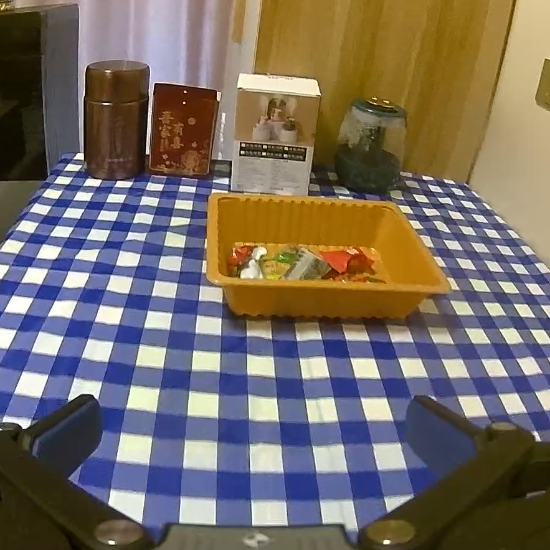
Pushed sideways the long way to the frame's border, which border does the brown canister at (115,118) hit, left or right?
right
To set a cup down as far from the brown canister at (115,118) as possible, which side of the image should it go on, left or right?
right
